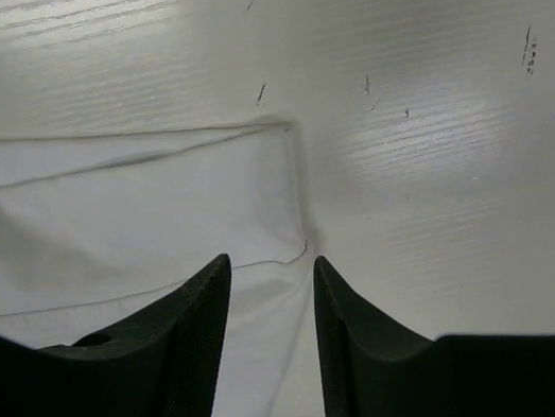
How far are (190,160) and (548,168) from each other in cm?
18.1

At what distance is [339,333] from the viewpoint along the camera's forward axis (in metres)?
0.083

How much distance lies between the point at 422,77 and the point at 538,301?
0.178 meters

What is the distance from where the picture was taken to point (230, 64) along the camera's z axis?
0.576ft

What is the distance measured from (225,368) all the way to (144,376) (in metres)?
0.233

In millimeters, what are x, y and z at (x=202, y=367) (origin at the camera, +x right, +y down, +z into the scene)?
(-19, 40, 104)

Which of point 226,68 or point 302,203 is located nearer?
point 226,68

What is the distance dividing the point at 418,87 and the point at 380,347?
0.474 feet

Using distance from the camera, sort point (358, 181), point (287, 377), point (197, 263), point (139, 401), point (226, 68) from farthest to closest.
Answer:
1. point (287, 377)
2. point (197, 263)
3. point (358, 181)
4. point (226, 68)
5. point (139, 401)

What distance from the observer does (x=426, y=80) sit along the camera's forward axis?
0.183 m

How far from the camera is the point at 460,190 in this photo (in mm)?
214

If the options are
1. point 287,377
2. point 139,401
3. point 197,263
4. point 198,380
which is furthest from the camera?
point 287,377

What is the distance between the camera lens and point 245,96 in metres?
0.183

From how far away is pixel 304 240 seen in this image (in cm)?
22.6

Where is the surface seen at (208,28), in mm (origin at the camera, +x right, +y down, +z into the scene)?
(-28, -72, 168)

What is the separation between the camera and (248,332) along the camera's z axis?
0.866 feet

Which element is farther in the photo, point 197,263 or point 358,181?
point 197,263

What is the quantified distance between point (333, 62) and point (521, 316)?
214 mm

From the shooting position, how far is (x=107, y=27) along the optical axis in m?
0.166

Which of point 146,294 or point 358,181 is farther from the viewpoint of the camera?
point 146,294

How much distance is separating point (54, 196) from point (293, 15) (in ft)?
0.462

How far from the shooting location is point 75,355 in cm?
6.5

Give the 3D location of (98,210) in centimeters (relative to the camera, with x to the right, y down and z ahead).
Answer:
(-9.0, 0.1, 21.0)
